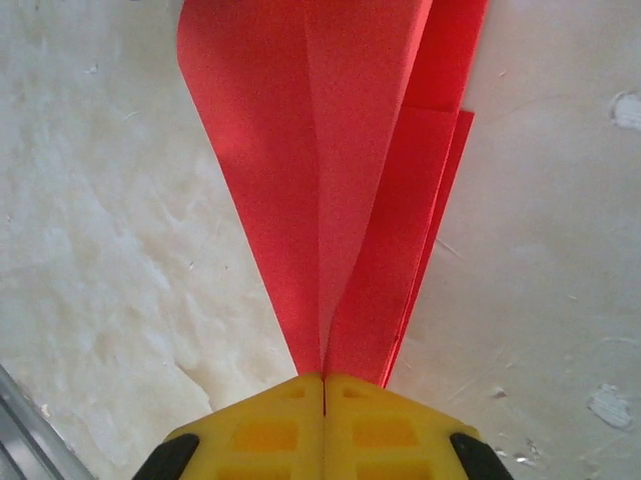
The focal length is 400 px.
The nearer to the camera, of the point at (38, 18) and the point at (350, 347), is the point at (350, 347).
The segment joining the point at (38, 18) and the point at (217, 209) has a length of 5.6 inches.
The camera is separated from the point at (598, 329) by 3.0 inches.
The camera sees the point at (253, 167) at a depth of 4.7 inches.
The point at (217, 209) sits 5.0 inches from the camera.
